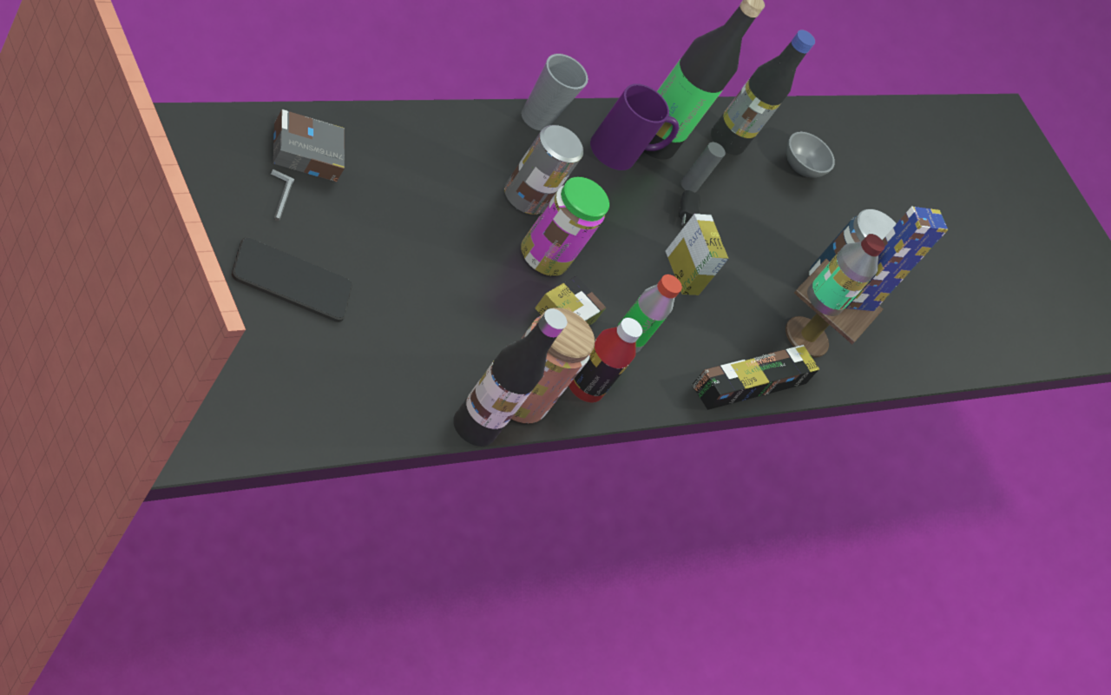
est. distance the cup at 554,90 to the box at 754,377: 0.5 metres
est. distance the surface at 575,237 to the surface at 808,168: 0.6 metres
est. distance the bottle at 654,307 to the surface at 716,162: 0.4 metres
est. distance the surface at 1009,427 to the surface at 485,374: 2.1 metres
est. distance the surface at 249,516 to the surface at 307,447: 0.9 metres
